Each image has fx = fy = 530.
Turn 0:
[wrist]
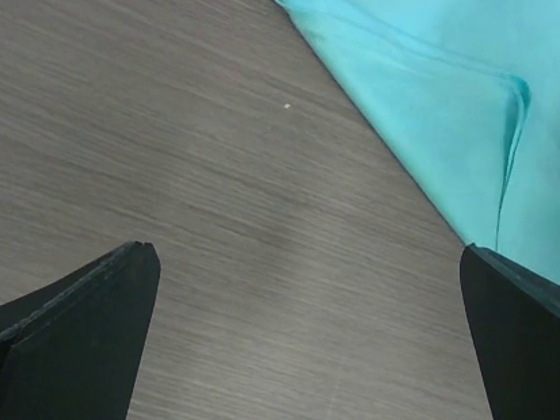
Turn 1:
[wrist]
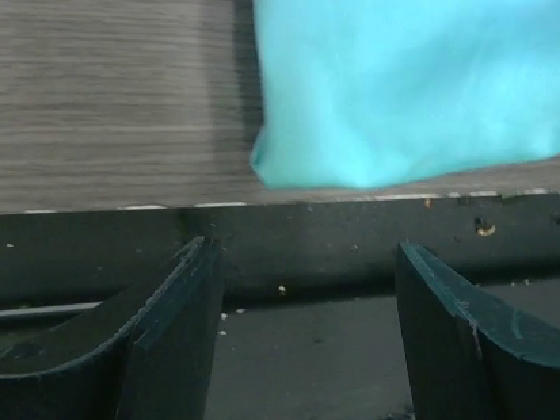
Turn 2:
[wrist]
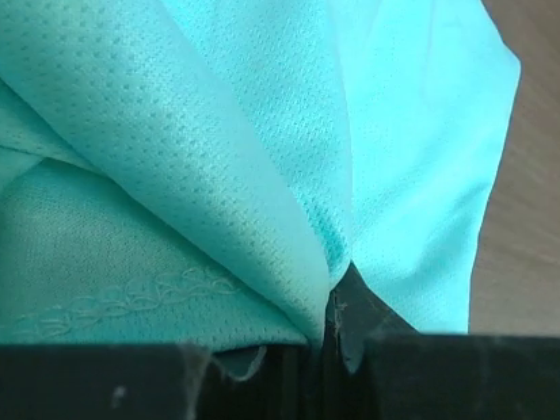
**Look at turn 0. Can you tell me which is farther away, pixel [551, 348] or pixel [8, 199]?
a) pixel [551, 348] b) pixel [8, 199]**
b) pixel [8, 199]

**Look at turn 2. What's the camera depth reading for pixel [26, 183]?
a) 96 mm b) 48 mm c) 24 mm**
a) 96 mm

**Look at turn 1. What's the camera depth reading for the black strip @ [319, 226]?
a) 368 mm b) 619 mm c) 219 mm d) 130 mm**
c) 219 mm

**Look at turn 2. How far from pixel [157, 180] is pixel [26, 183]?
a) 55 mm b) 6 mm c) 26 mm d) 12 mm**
c) 26 mm

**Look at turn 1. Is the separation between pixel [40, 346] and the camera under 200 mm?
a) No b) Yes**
b) Yes

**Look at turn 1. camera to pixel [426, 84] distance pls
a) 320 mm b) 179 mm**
b) 179 mm

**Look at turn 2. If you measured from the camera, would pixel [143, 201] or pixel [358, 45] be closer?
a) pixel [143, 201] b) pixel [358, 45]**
a) pixel [143, 201]

